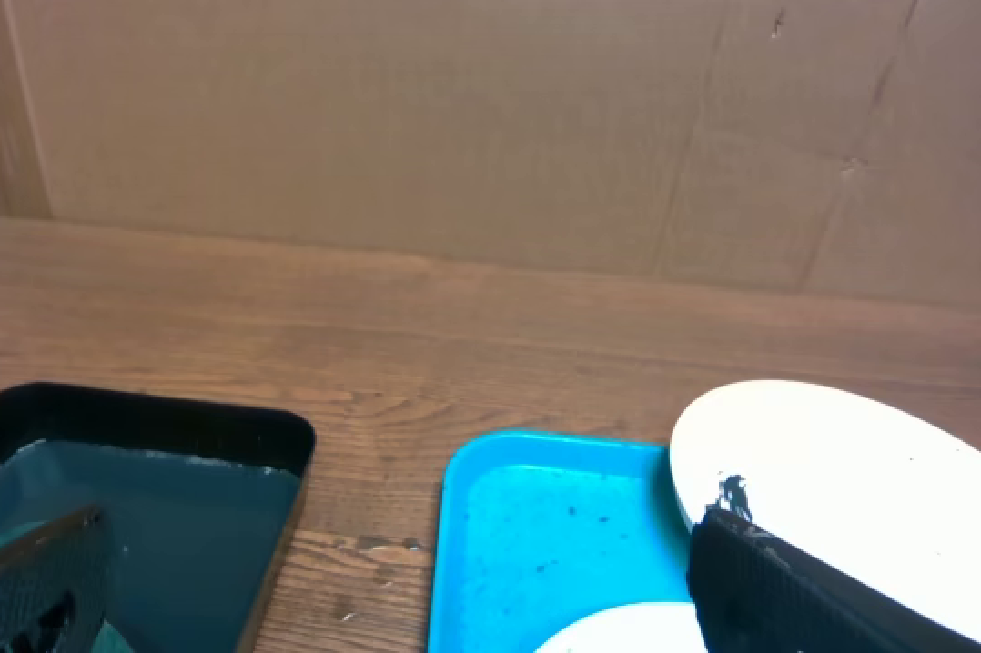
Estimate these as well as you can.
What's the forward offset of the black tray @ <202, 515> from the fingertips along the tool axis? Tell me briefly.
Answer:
Approximately 15.8 cm.
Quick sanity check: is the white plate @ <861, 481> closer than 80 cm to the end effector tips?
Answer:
yep
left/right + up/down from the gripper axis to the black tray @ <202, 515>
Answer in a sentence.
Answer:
It's 10.4 cm to the left and 14.8 cm down in the gripper's frame.
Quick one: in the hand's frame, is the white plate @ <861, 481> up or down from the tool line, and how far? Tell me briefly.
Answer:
Shift 15.2 cm down.
